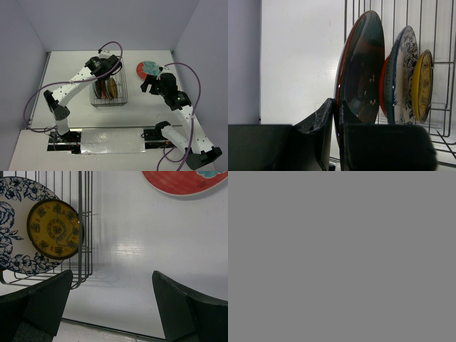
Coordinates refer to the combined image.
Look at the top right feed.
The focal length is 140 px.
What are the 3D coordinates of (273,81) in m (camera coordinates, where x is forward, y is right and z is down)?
(0.534, -0.262, -0.021)

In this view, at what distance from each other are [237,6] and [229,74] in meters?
0.246

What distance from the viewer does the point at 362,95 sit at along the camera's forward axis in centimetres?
18.8

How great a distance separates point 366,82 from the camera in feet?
0.631

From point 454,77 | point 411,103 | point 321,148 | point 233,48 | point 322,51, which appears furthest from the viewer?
point 233,48

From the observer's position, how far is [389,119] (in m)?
0.190

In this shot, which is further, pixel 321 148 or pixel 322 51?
pixel 322 51

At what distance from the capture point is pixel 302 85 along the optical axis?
48.5 centimetres

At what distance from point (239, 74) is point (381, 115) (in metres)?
0.536

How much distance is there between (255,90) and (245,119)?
12.2 centimetres

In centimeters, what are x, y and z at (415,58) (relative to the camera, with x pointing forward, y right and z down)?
(29.3, 15.5, -6.0)

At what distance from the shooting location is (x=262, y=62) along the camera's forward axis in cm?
55.2

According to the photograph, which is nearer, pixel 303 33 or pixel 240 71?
pixel 303 33

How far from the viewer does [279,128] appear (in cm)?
3.4

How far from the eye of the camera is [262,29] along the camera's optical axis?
540mm

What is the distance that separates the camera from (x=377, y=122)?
15.31 inches

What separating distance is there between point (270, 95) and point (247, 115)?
0.139 meters
